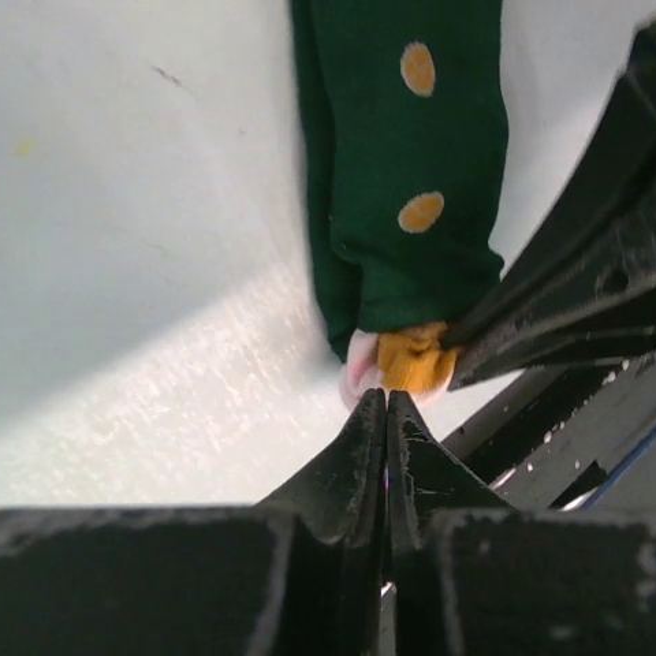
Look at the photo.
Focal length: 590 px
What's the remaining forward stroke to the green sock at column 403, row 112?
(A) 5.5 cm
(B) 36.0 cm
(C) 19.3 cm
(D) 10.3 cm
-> (D) 10.3 cm
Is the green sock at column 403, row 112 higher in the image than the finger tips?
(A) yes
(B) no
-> (A) yes
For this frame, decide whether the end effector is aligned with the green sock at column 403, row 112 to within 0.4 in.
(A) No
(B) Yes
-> (A) No
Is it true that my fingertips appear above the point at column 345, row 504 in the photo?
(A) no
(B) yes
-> (B) yes
